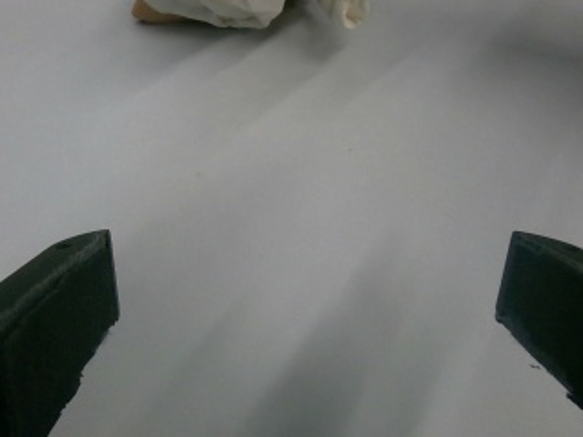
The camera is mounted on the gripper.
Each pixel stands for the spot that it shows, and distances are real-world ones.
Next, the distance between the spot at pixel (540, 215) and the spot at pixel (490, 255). 0.042 meters
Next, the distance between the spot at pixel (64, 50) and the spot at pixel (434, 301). 0.213 meters
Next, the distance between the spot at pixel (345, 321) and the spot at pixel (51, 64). 0.185 meters
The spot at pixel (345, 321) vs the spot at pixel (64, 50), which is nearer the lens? the spot at pixel (345, 321)
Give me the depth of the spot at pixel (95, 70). 0.192 meters
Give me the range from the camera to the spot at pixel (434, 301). 0.158 meters
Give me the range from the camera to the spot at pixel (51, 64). 0.189 meters
